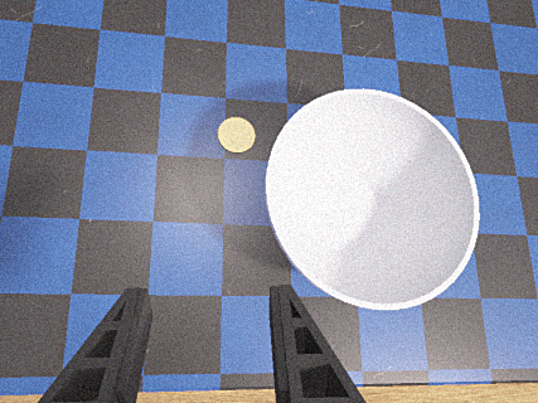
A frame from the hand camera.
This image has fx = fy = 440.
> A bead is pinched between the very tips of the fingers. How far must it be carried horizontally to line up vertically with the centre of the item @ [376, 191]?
11.0 cm
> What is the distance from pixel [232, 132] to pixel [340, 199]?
8.2 cm
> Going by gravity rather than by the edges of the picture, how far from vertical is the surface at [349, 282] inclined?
35 degrees
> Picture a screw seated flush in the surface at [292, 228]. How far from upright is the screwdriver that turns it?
47 degrees
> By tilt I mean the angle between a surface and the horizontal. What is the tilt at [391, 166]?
48 degrees
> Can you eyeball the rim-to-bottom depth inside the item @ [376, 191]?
5.0 cm
